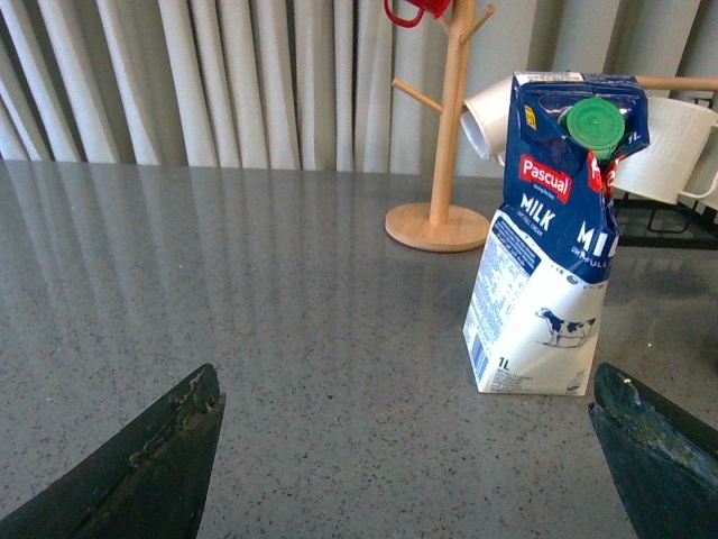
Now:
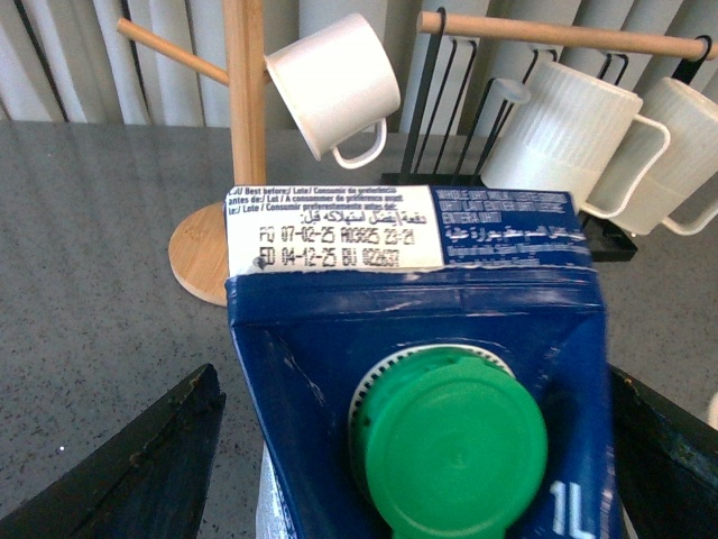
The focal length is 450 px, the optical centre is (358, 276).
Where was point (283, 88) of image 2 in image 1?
[475, 113]
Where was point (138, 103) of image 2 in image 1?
[349, 156]
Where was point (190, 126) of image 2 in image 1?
[379, 172]
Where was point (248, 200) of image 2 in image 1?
[521, 74]
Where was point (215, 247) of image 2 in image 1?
[414, 221]
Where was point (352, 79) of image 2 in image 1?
hidden
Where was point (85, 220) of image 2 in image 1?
[328, 211]
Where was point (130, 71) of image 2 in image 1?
[348, 135]
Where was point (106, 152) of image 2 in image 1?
[330, 182]
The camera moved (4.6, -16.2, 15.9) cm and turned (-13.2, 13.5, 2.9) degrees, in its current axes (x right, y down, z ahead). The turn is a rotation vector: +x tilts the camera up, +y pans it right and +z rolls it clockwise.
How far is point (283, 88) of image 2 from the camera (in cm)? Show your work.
In image 1: (475, 113)
Lens distortion: small
Without the rotation = (475, 113) rotated by (13.2, -13.5, -2.9) degrees = (362, -14)
Disparity in y = -14 - 88 = -102 px
Pixels from centre = -14 - 276 = -290 px
Depth = (focal length * move down - pixels from centre * move ahead) / disparity = (450 * (-16.2) - (-290) * 15.9) / (-102) = (-7290 - (-4611)) / (-102) = -2679 / (-102) = 26.3 cm
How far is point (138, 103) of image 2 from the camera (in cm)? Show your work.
In image 1: (349, 156)
Lens distortion: small
Without the rotation = (349, 156) rotated by (13.2, -13.5, -2.9) degrees = (224, 32)
Disparity in x = 224 - 138 = 86 px
Pixels from centre = 224 - 358 = -134 px
Depth = (focal length * move right - pixels from centre * move ahead) / disparity = (450 * 4.6 - (-134) * 15.9) / 86 = (2070 - (-2130.6)) / 86 = 4200.6 / 86 = 48.8 cm
